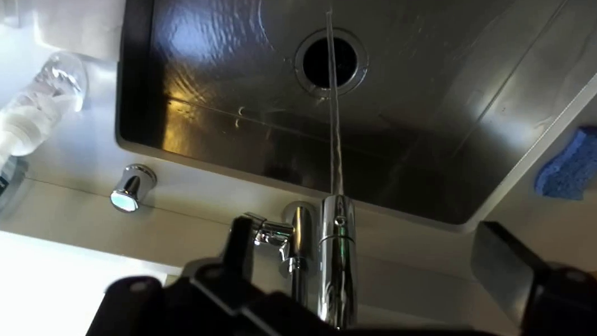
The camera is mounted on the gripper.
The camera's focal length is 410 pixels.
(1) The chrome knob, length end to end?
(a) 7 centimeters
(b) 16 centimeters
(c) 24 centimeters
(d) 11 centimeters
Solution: a
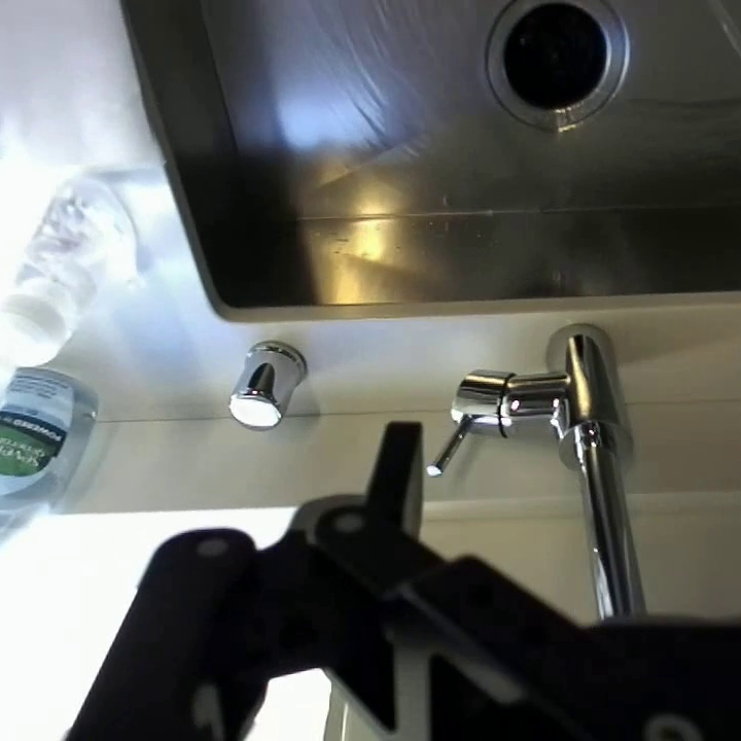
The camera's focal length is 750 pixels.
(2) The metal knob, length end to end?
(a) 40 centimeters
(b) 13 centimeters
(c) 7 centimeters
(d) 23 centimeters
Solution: c
